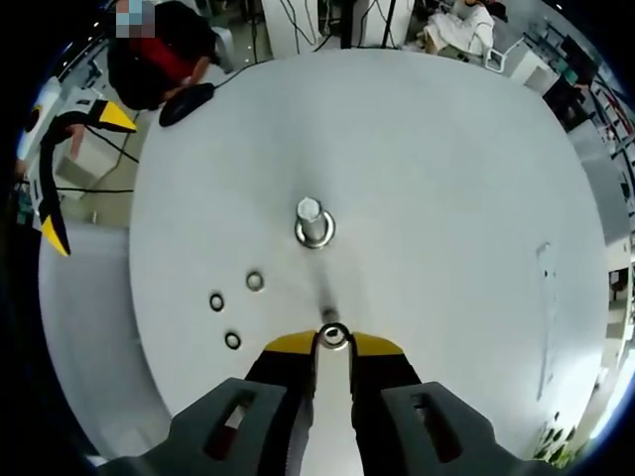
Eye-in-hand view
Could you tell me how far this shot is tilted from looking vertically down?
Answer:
About 13°.
